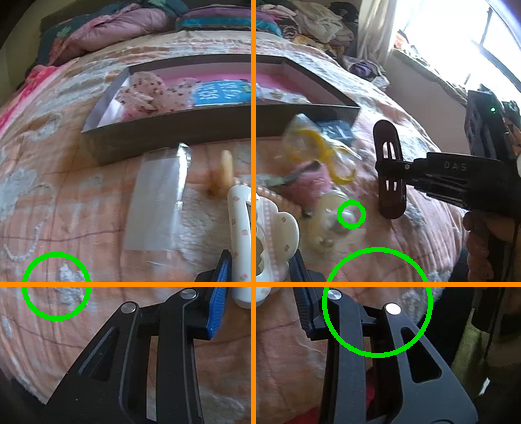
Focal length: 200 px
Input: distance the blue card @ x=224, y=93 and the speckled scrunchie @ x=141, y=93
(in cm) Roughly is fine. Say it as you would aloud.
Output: eleven centimetres
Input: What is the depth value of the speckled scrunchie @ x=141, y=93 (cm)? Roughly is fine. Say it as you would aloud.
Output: seventeen centimetres
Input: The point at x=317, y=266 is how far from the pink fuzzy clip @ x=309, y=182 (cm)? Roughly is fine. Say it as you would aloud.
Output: six centimetres
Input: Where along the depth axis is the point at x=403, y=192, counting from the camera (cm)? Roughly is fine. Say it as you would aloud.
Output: sixteen centimetres
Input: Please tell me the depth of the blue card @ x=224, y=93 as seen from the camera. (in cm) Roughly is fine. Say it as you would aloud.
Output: twenty-three centimetres
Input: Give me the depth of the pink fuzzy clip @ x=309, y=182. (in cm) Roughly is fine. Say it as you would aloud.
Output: fourteen centimetres
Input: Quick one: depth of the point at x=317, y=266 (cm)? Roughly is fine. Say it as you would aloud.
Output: fourteen centimetres
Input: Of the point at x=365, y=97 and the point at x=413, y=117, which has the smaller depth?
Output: the point at x=365, y=97
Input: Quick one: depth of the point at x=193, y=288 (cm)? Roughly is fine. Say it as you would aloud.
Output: eight centimetres
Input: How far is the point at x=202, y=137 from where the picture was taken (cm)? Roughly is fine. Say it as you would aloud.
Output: seventeen centimetres
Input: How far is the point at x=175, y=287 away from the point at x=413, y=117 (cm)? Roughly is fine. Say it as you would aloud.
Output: one hundred eighty-eight centimetres
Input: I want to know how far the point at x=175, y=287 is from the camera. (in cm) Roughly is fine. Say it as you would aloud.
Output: eleven centimetres
